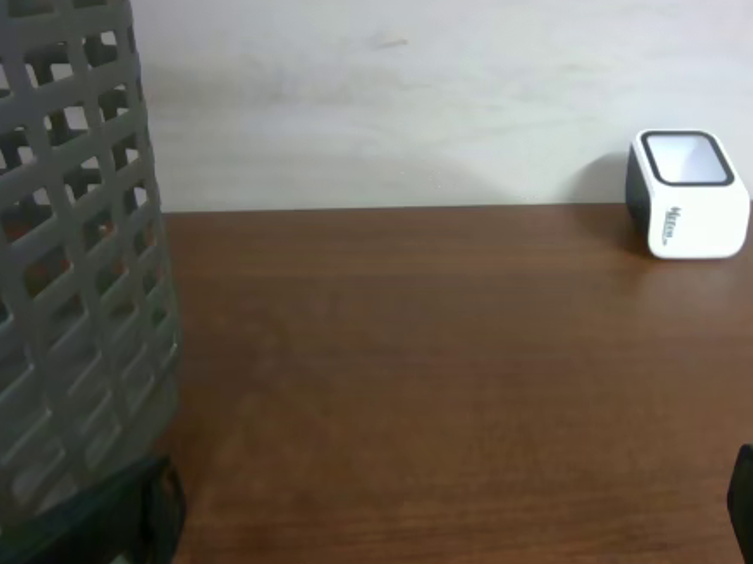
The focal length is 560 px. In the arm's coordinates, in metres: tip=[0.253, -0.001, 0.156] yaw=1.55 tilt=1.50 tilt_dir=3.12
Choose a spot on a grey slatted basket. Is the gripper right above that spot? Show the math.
Grey slatted basket: at (43, 334)
Spot straight below the gripper: below the image
Offset right in the image ≈ -0.166 m
Offset up in the image ≈ 0.113 m
Image right, in the arm's axes = (cos(yaw), sin(yaw)) = (cos(1.55), sin(1.55)) = (0.021, 1.000)
Image up, in the arm's axes = (-sin(yaw), cos(yaw)) = (-1.000, 0.021)
Move = offset right · image right + offset up · image up = -0.166 · (0.021, 1.000) + 0.113 · (-1.000, 0.021) = (-0.116, -0.164) m
New position = tip + move = (0.253, -0.001) + (-0.116, -0.164) = (0.137, -0.165) m
Distance to move = √((-0.116)² + (-0.164)²) = 0.201 m
Lined up (within 0.02 m)? 0.201 ≥ 0.02, so no
